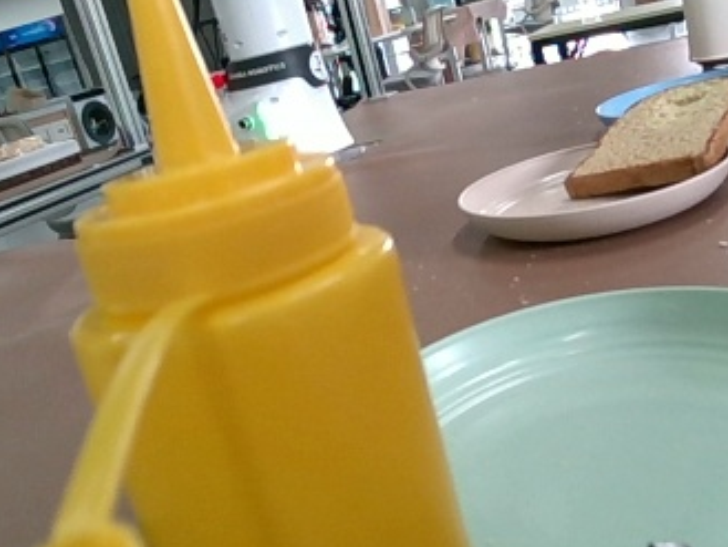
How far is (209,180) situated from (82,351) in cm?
2.7

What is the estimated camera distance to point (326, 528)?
10.7 cm

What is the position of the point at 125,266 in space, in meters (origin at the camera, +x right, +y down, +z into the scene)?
(-0.027, -0.001, 0.101)

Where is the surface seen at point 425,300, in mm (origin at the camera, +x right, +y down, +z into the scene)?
(38, 16, 513)

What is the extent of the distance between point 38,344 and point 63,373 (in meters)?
0.093

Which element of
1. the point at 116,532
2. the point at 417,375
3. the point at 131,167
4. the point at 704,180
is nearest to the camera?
the point at 116,532

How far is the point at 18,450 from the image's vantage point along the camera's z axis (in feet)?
1.498

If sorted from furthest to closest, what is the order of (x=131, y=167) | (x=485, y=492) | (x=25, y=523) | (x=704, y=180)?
1. (x=131, y=167)
2. (x=704, y=180)
3. (x=25, y=523)
4. (x=485, y=492)

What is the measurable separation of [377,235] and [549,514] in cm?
18.5

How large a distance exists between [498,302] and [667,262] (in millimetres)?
98

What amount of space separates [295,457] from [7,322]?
67.1 centimetres

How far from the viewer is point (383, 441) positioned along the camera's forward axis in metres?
0.109

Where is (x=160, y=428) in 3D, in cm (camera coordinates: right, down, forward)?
(-2.4, 1.8, 10.4)

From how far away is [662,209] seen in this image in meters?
0.513

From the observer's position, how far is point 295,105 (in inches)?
42.46

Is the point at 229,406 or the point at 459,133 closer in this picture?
the point at 229,406

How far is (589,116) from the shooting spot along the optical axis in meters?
0.963

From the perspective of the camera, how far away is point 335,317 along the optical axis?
10.3 centimetres

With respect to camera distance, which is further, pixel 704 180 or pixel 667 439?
pixel 704 180

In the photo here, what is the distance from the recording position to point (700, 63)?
106.9cm

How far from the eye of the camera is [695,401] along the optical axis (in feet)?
1.011

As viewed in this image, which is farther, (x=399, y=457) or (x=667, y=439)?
(x=667, y=439)

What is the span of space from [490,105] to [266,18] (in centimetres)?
38.6
